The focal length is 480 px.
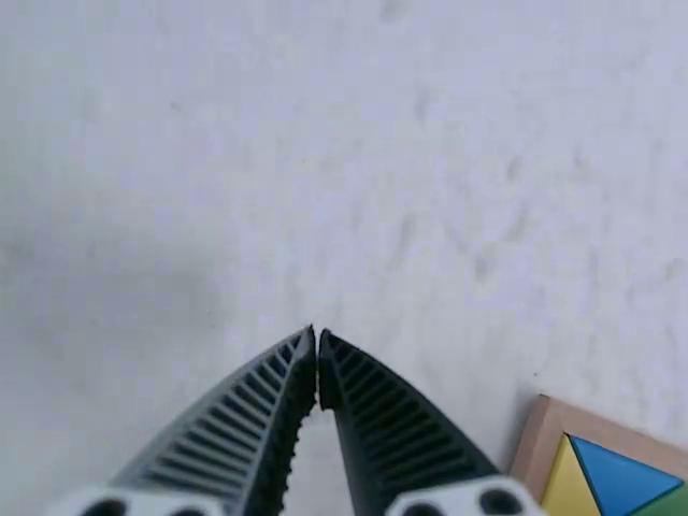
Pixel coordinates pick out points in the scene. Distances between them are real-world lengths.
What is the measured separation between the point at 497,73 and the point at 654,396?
0.450 feet

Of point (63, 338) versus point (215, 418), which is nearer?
point (215, 418)

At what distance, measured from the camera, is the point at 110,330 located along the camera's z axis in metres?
0.16

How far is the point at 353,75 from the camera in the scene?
7.14 inches

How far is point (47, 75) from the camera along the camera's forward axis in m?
0.17

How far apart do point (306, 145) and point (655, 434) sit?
170 millimetres

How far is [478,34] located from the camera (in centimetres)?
19.0

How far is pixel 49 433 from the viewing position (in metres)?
0.15

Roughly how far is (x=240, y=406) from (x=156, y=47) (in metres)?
0.14

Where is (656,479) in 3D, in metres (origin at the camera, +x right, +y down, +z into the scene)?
(0.111, 0.079, 0.173)

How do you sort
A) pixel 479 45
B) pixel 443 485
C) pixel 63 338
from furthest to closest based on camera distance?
pixel 479 45 → pixel 63 338 → pixel 443 485

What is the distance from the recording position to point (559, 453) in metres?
0.17

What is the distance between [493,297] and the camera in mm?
180

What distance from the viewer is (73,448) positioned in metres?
0.16

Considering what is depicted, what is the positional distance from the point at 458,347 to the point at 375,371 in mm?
75

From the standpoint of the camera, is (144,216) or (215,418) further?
(144,216)

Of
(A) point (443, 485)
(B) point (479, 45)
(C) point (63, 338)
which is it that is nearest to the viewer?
(A) point (443, 485)

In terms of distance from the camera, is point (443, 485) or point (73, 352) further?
point (73, 352)

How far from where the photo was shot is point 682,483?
0.17m

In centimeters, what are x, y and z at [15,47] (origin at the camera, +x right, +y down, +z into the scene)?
(-11.2, -7.2, 16.5)

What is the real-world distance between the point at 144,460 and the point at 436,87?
15.8cm

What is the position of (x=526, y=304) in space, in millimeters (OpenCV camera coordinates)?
(68, 17, 182)

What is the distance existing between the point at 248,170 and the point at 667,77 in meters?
0.17
